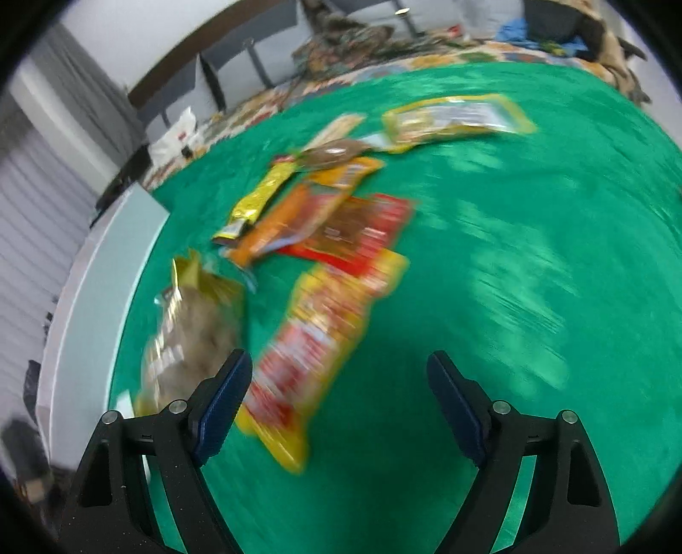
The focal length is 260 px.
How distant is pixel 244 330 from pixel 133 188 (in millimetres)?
383

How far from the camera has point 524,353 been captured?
4.69 inches

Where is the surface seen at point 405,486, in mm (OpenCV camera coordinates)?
(37, 113, 110)

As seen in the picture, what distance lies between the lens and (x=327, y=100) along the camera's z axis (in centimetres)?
39.7

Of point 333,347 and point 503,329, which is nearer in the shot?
point 503,329

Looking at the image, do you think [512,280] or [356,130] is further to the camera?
[356,130]

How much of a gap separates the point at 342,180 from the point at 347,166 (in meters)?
0.022

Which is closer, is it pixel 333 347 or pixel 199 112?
pixel 333 347

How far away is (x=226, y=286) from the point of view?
0.211m

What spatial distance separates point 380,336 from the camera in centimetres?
16.1

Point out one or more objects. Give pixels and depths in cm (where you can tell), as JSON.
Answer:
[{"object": "cloth", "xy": [511, 255], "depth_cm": 14.9}, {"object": "brown clear bag", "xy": [192, 336]}]

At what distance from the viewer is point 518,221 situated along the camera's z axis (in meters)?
0.158

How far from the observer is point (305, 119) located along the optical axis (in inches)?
14.95

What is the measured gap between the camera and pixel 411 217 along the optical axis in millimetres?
197

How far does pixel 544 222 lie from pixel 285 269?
0.215 metres

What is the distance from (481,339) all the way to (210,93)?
1.542m

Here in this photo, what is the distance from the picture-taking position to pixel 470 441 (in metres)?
0.064

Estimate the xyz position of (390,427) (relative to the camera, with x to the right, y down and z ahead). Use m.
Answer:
(0.030, 0.082, 0.132)
